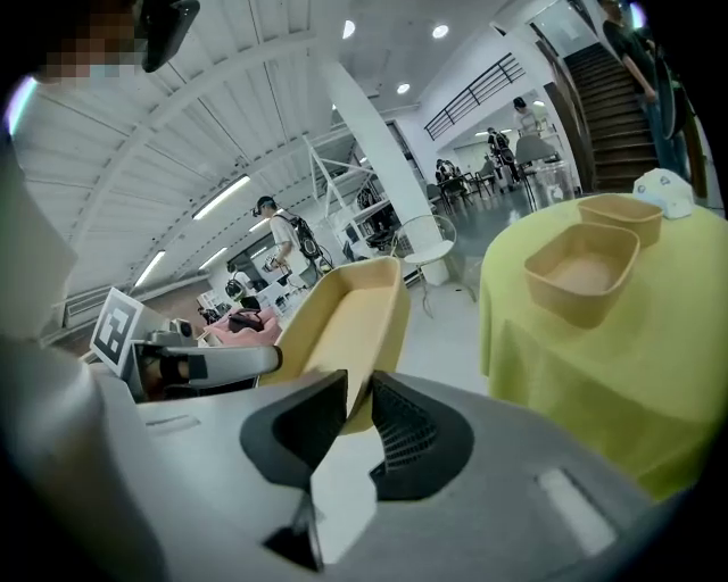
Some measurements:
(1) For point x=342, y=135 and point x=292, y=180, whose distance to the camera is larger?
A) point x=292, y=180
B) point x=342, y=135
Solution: A
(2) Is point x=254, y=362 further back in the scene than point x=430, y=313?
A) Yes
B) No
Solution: B
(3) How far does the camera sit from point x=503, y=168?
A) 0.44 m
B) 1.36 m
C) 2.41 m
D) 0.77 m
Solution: C
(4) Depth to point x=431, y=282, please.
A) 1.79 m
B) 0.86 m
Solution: A
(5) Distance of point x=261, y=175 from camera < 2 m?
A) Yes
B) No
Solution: B
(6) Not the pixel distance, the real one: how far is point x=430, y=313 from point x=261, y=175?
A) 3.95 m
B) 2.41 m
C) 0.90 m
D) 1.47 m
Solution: A
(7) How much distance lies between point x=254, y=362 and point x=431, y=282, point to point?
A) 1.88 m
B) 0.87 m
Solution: A
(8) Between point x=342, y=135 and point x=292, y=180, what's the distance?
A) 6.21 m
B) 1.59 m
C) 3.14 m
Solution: C
